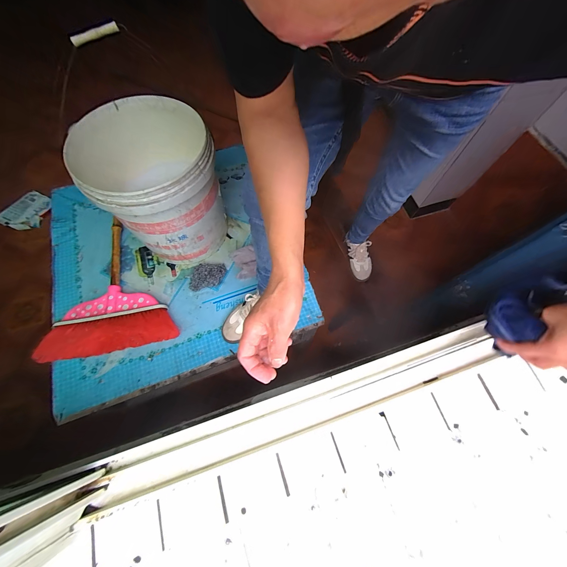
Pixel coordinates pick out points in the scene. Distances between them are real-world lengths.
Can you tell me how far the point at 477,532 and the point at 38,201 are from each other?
2.30 metres

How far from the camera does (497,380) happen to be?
77.5cm

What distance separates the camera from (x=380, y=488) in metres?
0.67

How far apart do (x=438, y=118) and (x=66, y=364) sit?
0.99 m

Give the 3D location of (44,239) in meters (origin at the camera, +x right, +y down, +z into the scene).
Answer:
(-1.356, -0.249, 1.410)

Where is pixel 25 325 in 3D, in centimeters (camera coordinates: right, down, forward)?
(-125.9, 20.6, 121.3)

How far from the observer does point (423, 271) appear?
1504 mm

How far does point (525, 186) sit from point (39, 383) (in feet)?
8.60

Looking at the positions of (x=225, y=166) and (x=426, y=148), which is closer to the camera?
(x=426, y=148)

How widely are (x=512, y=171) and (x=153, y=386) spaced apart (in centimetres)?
186.2

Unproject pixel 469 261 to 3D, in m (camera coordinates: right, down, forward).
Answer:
(1.029, -0.120, 1.376)

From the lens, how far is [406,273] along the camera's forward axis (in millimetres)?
1535

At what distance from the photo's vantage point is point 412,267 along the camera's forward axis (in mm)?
1539

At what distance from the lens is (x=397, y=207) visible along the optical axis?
65.8cm

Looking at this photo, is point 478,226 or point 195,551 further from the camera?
point 478,226

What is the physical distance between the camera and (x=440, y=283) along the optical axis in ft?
4.64

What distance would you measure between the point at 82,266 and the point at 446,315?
1293 mm

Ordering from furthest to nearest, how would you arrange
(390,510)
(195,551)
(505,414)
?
(505,414)
(390,510)
(195,551)

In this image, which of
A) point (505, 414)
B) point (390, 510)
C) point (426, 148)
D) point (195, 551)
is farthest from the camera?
point (505, 414)

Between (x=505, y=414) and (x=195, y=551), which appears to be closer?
(x=195, y=551)

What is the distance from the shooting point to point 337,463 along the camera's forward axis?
662 mm

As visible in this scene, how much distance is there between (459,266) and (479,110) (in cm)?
119.6

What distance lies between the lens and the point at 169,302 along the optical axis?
2.354 ft
